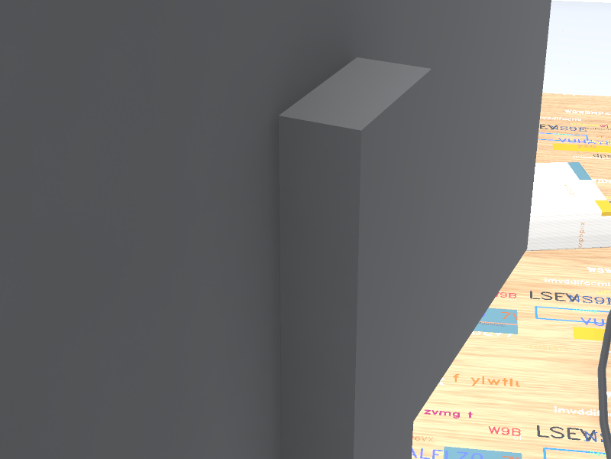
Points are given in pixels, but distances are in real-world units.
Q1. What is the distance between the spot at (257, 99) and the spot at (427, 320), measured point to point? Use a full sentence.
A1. The estimated distance from the spot at (427, 320) to the spot at (257, 99) is 21.7 cm.

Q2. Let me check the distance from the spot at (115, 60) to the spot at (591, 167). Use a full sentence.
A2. As the crow flies, the spot at (115, 60) to the spot at (591, 167) is 77.9 cm.

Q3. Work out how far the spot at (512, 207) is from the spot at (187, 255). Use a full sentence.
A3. Measured in 3D, the distance from the spot at (512, 207) to the spot at (187, 255) is 34.3 cm.

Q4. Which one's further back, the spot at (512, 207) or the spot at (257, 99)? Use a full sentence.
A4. Between the spot at (512, 207) and the spot at (257, 99), the more distant from the lens is the spot at (512, 207).

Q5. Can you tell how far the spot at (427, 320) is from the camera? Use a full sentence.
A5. From the viewpoint of this photo, the spot at (427, 320) is 50.9 cm away.

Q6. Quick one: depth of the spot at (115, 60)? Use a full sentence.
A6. The spot at (115, 60) lies at roughly 25.1 cm from the camera.

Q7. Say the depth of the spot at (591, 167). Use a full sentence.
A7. Along the camera's viewing axis, the spot at (591, 167) is 97.8 cm out.

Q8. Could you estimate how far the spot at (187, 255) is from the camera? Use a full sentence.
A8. From the lens, the spot at (187, 255) is about 29.8 cm away.

